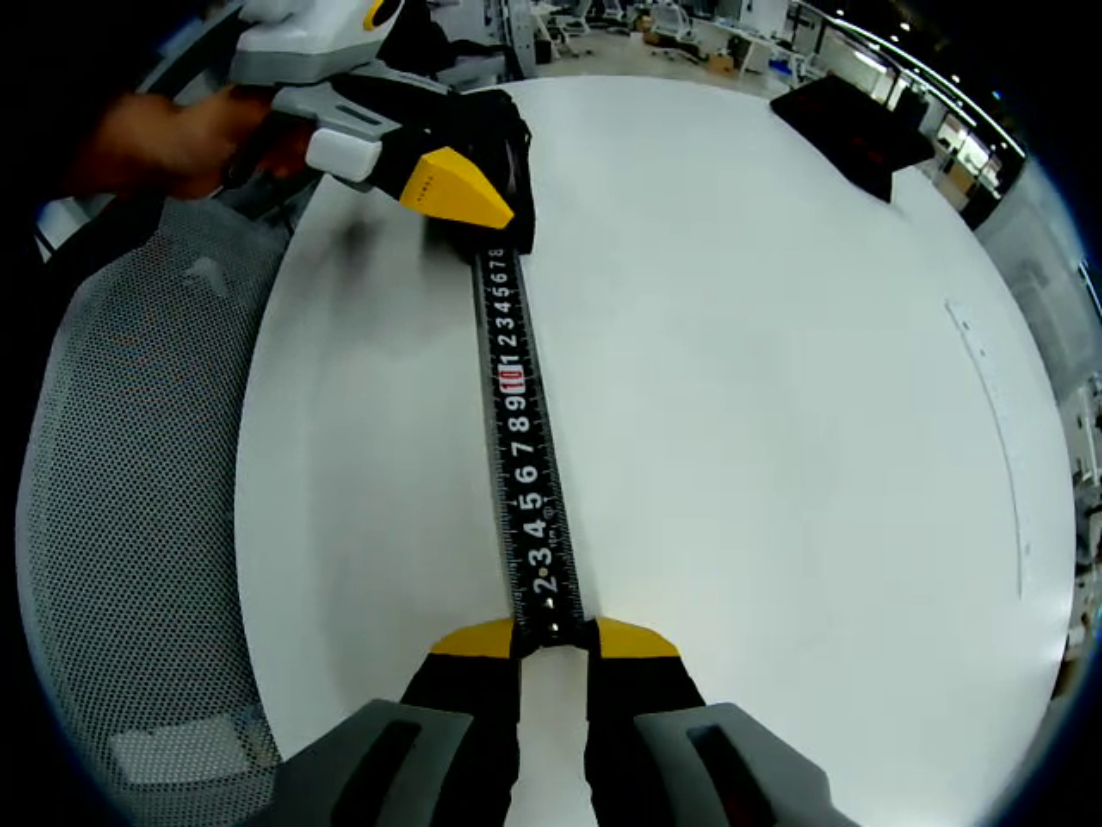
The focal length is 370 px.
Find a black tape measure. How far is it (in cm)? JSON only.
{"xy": [538, 552], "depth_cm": 11.4}
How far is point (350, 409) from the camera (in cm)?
16.1
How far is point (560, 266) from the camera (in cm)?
18.1
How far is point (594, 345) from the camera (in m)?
0.16
